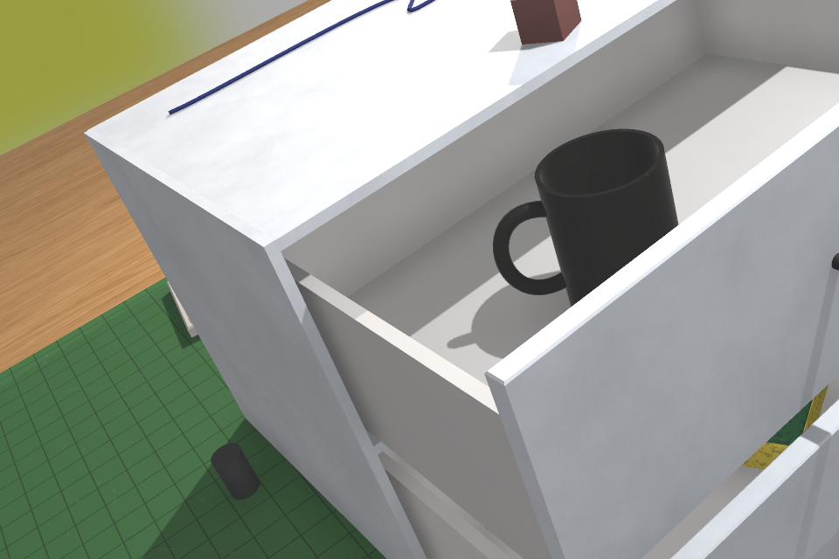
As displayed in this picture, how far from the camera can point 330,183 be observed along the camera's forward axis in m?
0.500

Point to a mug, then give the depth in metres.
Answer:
(595,218), 0.515 metres

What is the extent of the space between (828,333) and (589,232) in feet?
0.442

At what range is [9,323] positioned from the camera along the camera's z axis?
3.082 meters

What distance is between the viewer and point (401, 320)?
636 millimetres

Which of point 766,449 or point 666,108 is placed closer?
point 766,449

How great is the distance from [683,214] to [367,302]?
0.228m

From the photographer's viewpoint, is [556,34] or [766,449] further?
[766,449]

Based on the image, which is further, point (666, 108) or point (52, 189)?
point (52, 189)

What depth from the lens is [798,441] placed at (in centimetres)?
46.4

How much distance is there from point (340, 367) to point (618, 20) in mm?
265

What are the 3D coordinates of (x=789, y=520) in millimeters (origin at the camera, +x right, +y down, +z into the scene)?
(185, 120, 464)

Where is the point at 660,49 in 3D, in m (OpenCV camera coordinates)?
(0.204, -0.195, 0.788)

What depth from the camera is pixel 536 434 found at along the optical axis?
1.171ft

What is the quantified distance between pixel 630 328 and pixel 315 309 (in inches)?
7.56

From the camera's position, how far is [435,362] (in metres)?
0.404

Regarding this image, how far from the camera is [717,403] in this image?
422 mm

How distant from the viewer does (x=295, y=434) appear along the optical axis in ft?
2.284
